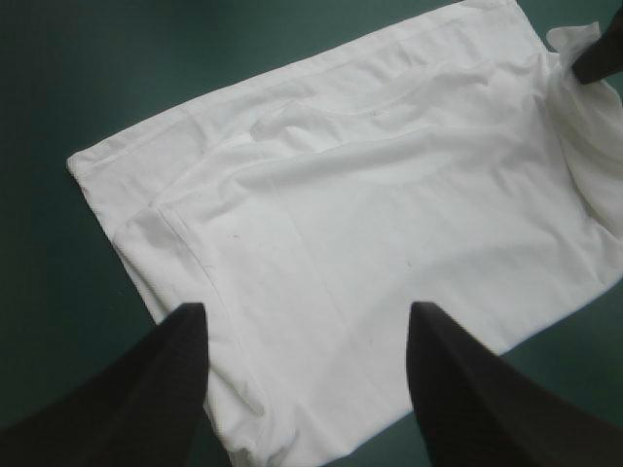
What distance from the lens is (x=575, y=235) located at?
0.461 meters

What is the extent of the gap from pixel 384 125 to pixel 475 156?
0.096 metres

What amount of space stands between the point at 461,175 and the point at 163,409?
1.413ft

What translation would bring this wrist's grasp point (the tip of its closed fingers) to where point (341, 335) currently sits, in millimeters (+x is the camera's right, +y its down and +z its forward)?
(26, 73, 281)

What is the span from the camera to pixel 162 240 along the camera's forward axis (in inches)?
15.92

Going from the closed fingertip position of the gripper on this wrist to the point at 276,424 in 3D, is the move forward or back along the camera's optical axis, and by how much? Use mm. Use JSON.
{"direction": "forward", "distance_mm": 226}

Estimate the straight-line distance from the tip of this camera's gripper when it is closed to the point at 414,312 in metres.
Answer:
0.025

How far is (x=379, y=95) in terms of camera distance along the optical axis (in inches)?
19.55

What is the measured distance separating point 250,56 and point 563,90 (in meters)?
0.325

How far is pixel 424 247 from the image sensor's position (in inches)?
17.31

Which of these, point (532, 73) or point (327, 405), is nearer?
point (327, 405)

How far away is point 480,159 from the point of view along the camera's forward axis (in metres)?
0.482

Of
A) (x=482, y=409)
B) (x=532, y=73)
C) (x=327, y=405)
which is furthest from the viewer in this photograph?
(x=532, y=73)

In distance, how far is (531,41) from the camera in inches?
21.62

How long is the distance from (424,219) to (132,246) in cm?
26.1

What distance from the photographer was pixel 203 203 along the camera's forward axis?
0.424 metres

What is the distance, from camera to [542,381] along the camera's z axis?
0.408 metres

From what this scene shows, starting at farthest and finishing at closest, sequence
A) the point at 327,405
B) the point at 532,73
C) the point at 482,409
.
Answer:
the point at 532,73
the point at 327,405
the point at 482,409

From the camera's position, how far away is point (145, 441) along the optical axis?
78mm

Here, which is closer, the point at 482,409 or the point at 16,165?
the point at 482,409

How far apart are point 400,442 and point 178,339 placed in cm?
33.8

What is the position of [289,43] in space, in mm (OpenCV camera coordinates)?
(-19, -177, 513)

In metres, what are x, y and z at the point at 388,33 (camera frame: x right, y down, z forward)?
(0.089, -0.193, 0.529)

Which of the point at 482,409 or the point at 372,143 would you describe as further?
the point at 372,143

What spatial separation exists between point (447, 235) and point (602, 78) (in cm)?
21.4

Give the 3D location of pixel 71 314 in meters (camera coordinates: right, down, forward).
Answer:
(-0.188, 0.084, 0.388)

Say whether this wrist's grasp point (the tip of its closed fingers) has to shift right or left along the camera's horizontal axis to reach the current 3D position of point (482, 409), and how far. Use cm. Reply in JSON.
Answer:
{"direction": "right", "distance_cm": 2.6}
